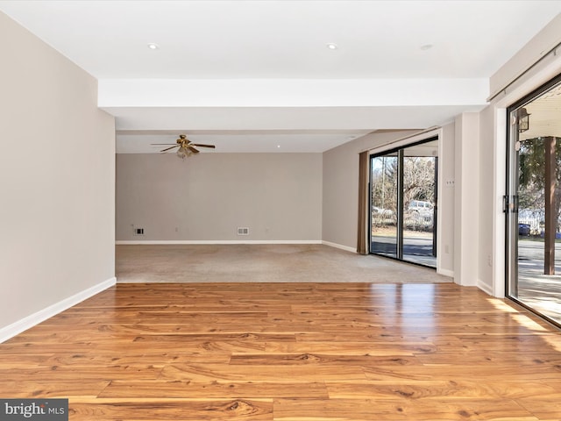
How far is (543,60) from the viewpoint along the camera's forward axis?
251 cm

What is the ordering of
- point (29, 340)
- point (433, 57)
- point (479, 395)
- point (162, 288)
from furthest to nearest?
point (162, 288) → point (433, 57) → point (29, 340) → point (479, 395)

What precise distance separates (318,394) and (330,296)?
182 centimetres

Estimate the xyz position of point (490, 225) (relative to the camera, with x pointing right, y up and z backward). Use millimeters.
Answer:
(2543, -186, -3555)

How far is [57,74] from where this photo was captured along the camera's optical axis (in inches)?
114

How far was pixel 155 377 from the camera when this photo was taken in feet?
5.89

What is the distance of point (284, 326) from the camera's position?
2.56 meters

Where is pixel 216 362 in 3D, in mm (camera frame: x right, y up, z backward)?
(-425, -1017, -1962)

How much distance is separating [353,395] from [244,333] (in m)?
1.05

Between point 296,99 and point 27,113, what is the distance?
266 cm

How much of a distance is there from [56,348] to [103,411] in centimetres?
99

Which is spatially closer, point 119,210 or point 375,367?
point 375,367

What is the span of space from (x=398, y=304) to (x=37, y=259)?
3.53 m

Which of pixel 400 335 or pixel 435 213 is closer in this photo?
pixel 400 335

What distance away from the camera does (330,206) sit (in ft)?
25.9

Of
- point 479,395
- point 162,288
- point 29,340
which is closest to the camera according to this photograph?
point 479,395

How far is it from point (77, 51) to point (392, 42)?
3.07m

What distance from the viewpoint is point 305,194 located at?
27.4 ft

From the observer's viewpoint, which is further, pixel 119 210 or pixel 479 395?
pixel 119 210

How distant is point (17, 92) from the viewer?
2457 mm

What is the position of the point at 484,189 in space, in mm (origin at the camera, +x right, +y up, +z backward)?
(2577, 260, -3711)

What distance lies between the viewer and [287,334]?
2.40 m

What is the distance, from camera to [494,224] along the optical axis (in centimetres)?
343
